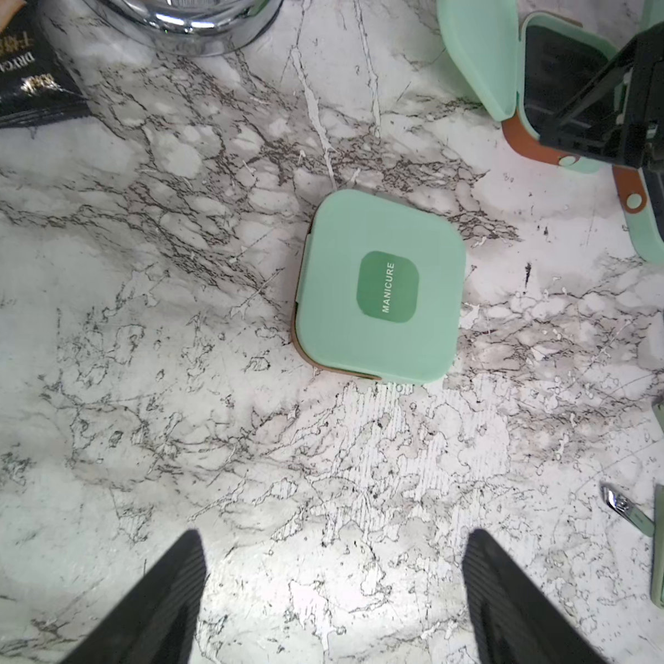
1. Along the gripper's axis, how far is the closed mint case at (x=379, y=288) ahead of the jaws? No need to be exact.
15 cm
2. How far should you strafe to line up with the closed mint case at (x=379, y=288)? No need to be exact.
3 cm right
